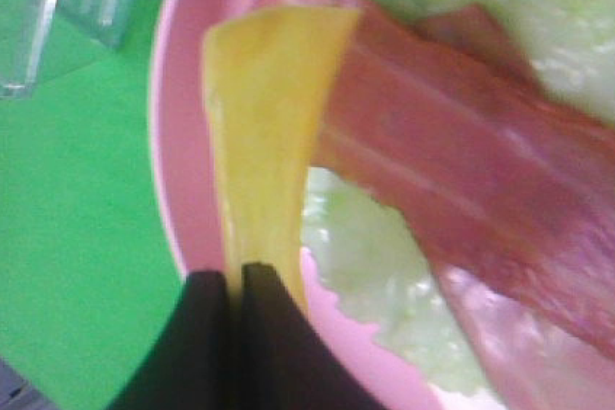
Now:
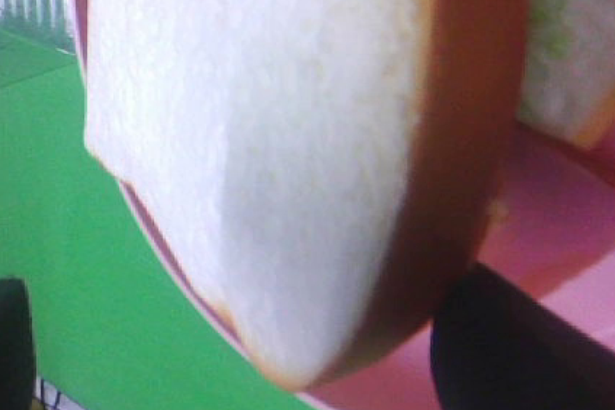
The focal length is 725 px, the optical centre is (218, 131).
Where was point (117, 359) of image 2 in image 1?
[79, 345]
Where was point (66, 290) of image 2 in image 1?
[27, 263]
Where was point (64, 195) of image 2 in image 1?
[50, 175]
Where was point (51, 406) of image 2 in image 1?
out of view
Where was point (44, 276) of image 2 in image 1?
[0, 242]
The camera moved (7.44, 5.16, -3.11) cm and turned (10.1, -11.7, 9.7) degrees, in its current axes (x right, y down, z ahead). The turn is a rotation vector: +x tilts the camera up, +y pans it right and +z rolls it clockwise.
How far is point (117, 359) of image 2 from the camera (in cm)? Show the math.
Match in image 1: (79, 345)
Lens distortion: small
Corrected for the turn = (79, 345) rotated by (-10.1, 11.7, -9.7) degrees = (275, 498)
Shift in x = 275 - 117 = 158 px
Pixels from centre = 275 - 218 = 57 px
Depth = (focal length * move right - pixels from centre * move ahead) / shift = (725 * 7.44 - 57 * (-3.11)) / 158 = (5394 - (-177.27)) / 158 = 5571.27 / 158 = 35.3 cm
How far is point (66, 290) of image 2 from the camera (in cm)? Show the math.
Match in image 1: (27, 263)
Lens distortion: small
Corrected for the turn = (27, 263) rotated by (-10.1, 11.7, -9.7) degrees = (209, 414)
Shift in x = 209 - 66 = 143 px
Pixels from centre = 209 - 218 = -9 px
Depth = (focal length * move right - pixels from centre * move ahead) / shift = (725 * 7.44 - (-9) * (-3.11)) / 143 = (5394 - 27.99) / 143 = 5366.01 / 143 = 37.5 cm
